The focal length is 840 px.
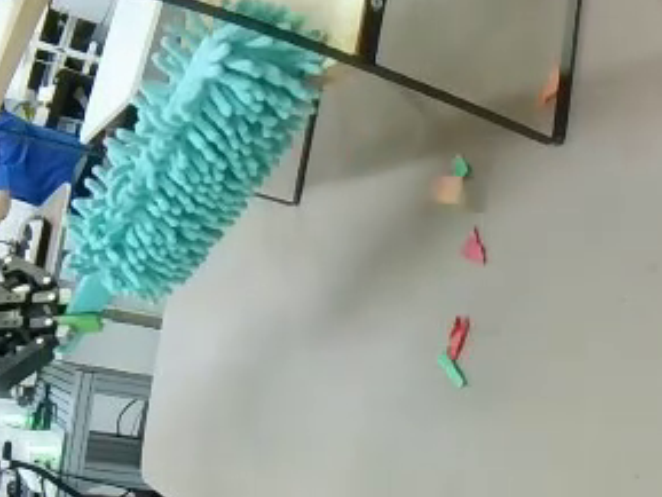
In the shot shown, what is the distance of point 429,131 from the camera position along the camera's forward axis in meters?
0.674

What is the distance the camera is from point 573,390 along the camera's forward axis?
0.474m

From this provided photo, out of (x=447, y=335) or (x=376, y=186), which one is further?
(x=376, y=186)

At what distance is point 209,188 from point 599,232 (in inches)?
9.67

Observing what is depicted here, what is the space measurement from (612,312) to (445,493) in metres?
0.185

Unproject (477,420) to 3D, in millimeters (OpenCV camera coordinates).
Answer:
(98, 114, 545)

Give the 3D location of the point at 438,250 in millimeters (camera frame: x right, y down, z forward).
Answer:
(81, 1, 627)

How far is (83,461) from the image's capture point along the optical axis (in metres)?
2.302

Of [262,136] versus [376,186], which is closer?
[262,136]

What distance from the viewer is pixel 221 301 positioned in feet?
3.257

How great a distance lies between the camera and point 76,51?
14.634ft

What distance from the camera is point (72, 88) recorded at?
14.666 feet

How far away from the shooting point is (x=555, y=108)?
1.767 feet

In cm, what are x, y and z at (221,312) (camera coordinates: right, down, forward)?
(-13.1, 7.4, 98.6)

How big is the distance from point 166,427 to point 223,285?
22.7 cm

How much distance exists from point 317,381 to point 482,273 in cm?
23.1

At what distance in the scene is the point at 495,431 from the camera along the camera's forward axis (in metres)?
0.527

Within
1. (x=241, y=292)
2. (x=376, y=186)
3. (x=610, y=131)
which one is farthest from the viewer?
(x=241, y=292)

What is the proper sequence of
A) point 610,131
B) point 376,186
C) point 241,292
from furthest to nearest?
point 241,292, point 376,186, point 610,131

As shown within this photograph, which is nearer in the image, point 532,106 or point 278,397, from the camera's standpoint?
point 532,106

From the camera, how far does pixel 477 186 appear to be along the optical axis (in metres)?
0.604

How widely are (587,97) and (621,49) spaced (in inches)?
1.55

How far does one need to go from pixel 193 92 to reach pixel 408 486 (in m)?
0.319
